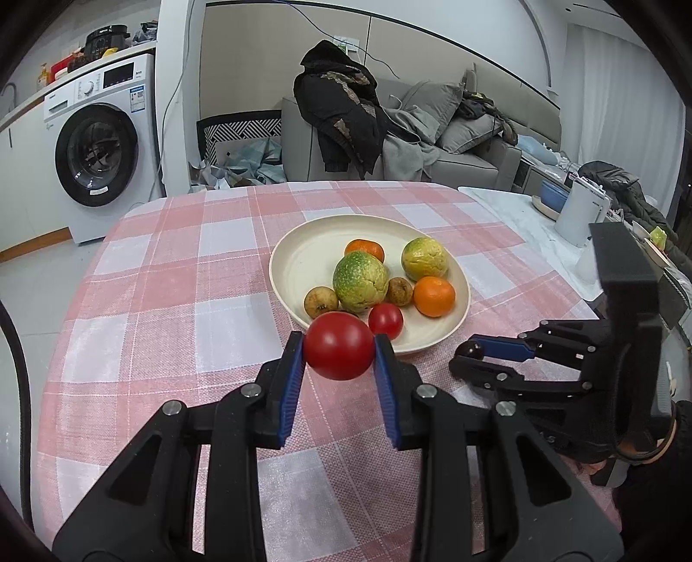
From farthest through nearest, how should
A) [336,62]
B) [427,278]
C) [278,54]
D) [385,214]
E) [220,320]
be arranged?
[278,54]
[336,62]
[385,214]
[427,278]
[220,320]

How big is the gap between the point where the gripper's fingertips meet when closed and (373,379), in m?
0.078

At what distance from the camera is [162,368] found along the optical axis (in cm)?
16.6

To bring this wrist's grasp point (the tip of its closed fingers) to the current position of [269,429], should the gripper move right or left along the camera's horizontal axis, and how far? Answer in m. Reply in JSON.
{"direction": "left", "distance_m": 0.020}

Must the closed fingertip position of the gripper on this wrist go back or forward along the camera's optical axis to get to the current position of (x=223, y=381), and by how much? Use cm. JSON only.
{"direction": "forward", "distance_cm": 3.9}

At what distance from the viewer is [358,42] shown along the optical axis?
1.203 m

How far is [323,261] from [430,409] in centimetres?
22.0

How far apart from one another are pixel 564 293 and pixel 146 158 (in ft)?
4.505

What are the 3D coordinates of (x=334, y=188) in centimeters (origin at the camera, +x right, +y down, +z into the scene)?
(-0.7, -14.2, 44.5)

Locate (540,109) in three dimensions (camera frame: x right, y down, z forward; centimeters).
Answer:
(215.1, -172.1, 181.5)

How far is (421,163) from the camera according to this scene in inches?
42.47

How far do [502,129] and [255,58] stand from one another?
4.991ft

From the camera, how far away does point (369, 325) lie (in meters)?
0.206

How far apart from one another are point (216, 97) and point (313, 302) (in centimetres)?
160.8

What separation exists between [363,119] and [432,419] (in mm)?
971

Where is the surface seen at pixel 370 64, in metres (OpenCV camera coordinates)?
(0.205, -1.327, 1.321)

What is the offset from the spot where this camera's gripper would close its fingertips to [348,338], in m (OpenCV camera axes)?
(0.004, -0.008, -0.026)

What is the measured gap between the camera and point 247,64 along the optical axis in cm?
113.7

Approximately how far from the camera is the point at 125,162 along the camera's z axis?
30.01 inches

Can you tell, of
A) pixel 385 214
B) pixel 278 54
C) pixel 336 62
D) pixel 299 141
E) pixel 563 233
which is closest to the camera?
pixel 385 214

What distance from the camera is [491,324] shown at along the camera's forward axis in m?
0.239

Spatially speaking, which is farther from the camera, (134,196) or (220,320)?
(134,196)

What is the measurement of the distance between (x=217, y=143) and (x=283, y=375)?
1.661 metres

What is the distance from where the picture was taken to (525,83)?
1.618 m

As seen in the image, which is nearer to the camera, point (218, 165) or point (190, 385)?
point (190, 385)

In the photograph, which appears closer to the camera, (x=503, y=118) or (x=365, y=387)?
(x=365, y=387)

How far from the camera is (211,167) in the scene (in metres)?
1.121
